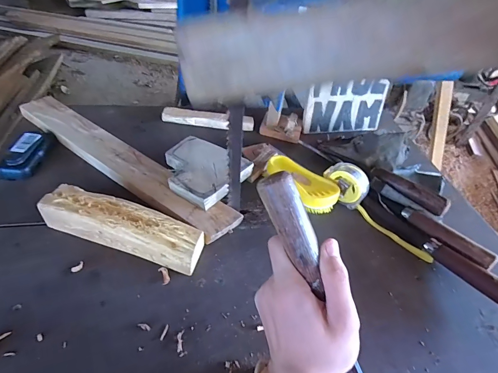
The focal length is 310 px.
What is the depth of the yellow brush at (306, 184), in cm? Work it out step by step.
Edges: (265, 167), (335, 203)
Actual size across the line of sight ≈ 12.8 cm
Size in pixels = √((335 − 265)² + (203 − 167)²) = 79 px
Depth = focal length × actual size / size in pixels = 310 × 12.8 / 79 = 50.2 cm
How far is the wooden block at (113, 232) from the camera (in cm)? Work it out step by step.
Edges: (42, 197), (201, 253)
Actual size across the line of sight ≈ 22.0 cm
Size in pixels = √((201 − 42)² + (253 − 197)²) = 169 px
Depth = focal length × actual size / size in pixels = 310 × 22.0 / 169 = 40.4 cm
